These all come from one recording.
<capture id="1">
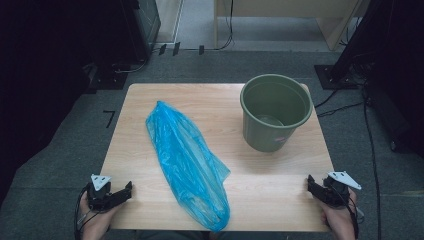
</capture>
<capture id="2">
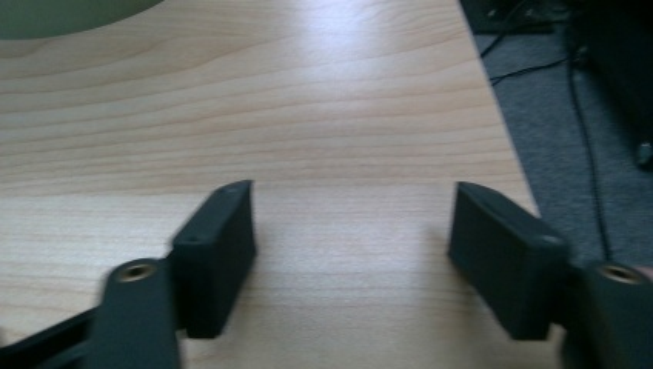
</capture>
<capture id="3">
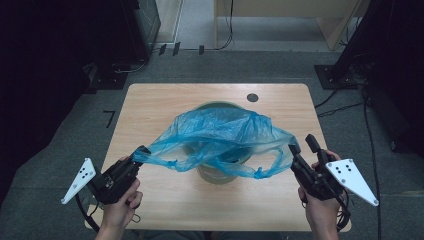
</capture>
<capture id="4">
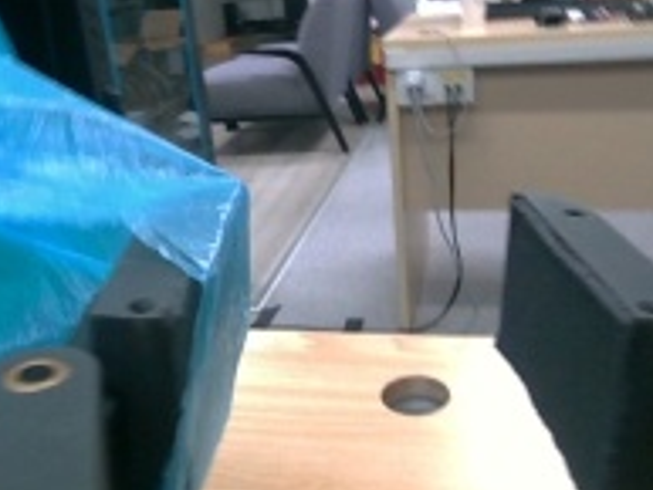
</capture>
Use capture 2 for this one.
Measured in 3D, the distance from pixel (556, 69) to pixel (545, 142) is 14 inches.
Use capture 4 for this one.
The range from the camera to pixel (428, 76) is 65 inches.
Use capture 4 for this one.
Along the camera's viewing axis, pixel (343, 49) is 143 inches out.
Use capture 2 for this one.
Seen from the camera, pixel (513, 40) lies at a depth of 50 inches.
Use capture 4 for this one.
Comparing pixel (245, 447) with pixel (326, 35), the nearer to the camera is pixel (245, 447).
